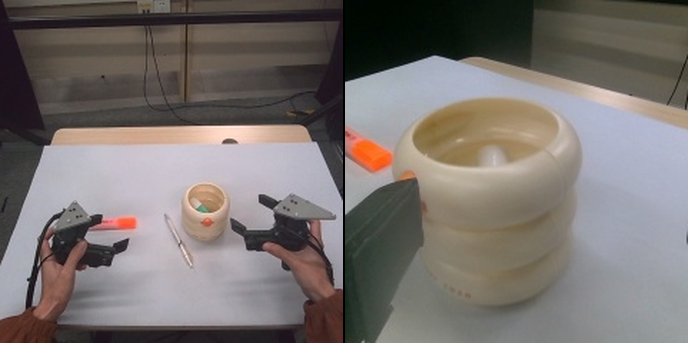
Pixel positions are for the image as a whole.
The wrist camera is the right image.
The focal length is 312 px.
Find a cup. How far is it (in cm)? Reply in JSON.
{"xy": [490, 199], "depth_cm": 13.6}
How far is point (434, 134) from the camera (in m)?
0.186
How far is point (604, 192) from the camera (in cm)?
27.3
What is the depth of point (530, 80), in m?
0.551
